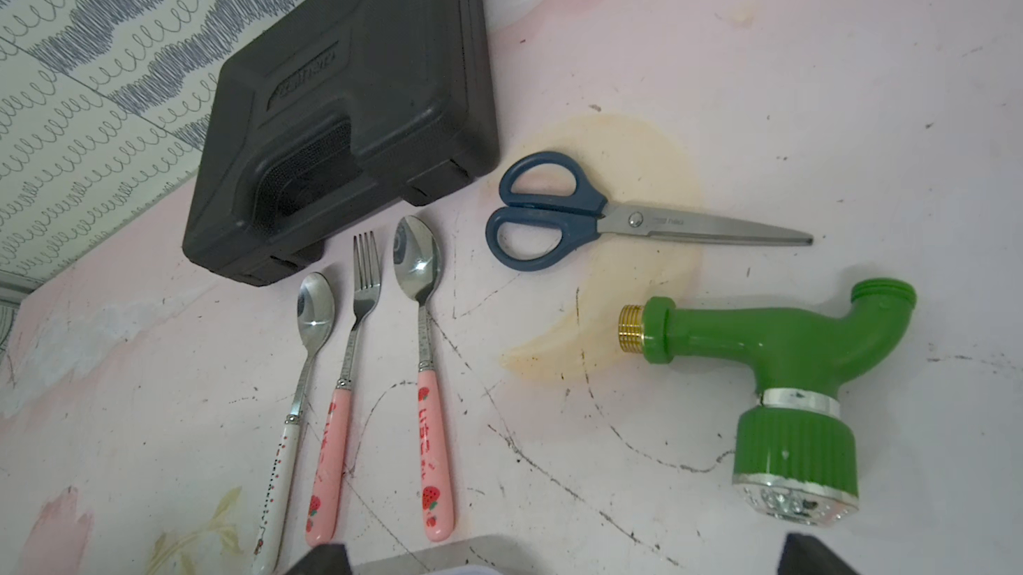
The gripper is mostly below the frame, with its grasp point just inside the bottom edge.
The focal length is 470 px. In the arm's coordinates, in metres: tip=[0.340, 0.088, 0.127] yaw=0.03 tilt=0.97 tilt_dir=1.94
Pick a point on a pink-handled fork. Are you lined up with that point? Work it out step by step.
Pink-handled fork: at (325, 499)
Where the gripper would land if lowered vertically: (683, 550)
Gap right in the picture ≈ -0.200 m
Gap up in the picture ≈ 0.019 m
Picture right, in the arm's axes = (cos(yaw), sin(yaw)) = (cos(0.03), sin(0.03)) = (1.000, 0.030)
Picture up, in the arm's axes = (-sin(yaw), cos(yaw)) = (-0.030, 1.000)
Move = gap right · picture right + gap up · picture up = -0.200 · (1.000, 0.030) + 0.019 · (-0.030, 1.000) = (-0.201, 0.013) m
Target = tip + move = (0.340, 0.088) + (-0.201, 0.013) = (0.139, 0.101) m
Length of the move = √((-0.201)² + 0.013²) = 0.201 m
Lined up (within 0.02 m)? 0.201 ≥ 0.02, so no
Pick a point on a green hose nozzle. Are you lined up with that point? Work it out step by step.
Green hose nozzle: at (805, 351)
Where the gripper would land if lowered vertically: (683, 550)
Gap right in the picture ≈ 0.055 m
Gap up in the picture ≈ 0.061 m
Picture right, in the arm's axes = (cos(yaw), sin(yaw)) = (cos(0.03), sin(0.03)) = (1.000, 0.030)
Picture up, in the arm's axes = (-sin(yaw), cos(yaw)) = (-0.030, 1.000)
Move = gap right · picture right + gap up · picture up = 0.055 · (1.000, 0.030) + 0.061 · (-0.030, 1.000) = (0.053, 0.063) m
Target = tip + move = (0.340, 0.088) + (0.053, 0.063) = (0.393, 0.151) m
Length of the move = √(0.053² + 0.063²) = 0.082 m
Lined up (within 0.02 m)? 0.082 ≥ 0.02, so no
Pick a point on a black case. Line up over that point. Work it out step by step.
Black case: at (353, 107)
Where the gripper would land if lowered vertically: (683, 550)
Gap right in the picture ≈ -0.159 m
Gap up in the picture ≈ 0.220 m
Picture right, in the arm's axes = (cos(yaw), sin(yaw)) = (cos(0.03), sin(0.03)) = (1.000, 0.030)
Picture up, in the arm's axes = (-sin(yaw), cos(yaw)) = (-0.030, 1.000)
Move = gap right · picture right + gap up · picture up = -0.159 · (1.000, 0.030) + 0.220 · (-0.030, 1.000) = (-0.166, 0.215) m
Target = tip + move = (0.340, 0.088) + (-0.166, 0.215) = (0.174, 0.303) m
Length of the move = √((-0.166)² + 0.215²) = 0.272 m
Lined up to begin with (within 0.02 m)? 0.272 ≥ 0.02, so no
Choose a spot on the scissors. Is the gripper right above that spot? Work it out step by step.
Scissors: at (582, 214)
Where the gripper would land if lowered vertically: (683, 550)
Gap right in the picture ≈ -0.037 m
Gap up in the picture ≈ 0.151 m
Picture right, in the arm's axes = (cos(yaw), sin(yaw)) = (cos(0.03), sin(0.03)) = (1.000, 0.030)
Picture up, in the arm's axes = (-sin(yaw), cos(yaw)) = (-0.030, 1.000)
Move = gap right · picture right + gap up · picture up = -0.037 · (1.000, 0.030) + 0.151 · (-0.030, 1.000) = (-0.042, 0.150) m
Target = tip + move = (0.340, 0.088) + (-0.042, 0.150) = (0.298, 0.238) m
Length of the move = √((-0.042)² + 0.150²) = 0.156 m
Lined up (within 0.02 m)? 0.156 ≥ 0.02, so no
